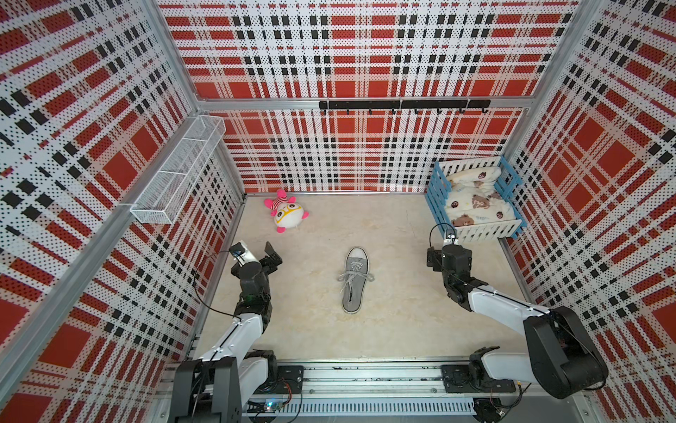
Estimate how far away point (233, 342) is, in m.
0.50
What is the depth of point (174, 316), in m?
0.81
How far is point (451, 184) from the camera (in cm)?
109.5
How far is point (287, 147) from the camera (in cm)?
110.4
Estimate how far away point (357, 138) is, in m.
1.06
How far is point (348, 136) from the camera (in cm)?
105.9
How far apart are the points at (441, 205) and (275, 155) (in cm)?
74.9
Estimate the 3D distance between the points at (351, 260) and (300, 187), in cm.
51.0
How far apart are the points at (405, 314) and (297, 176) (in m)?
0.78
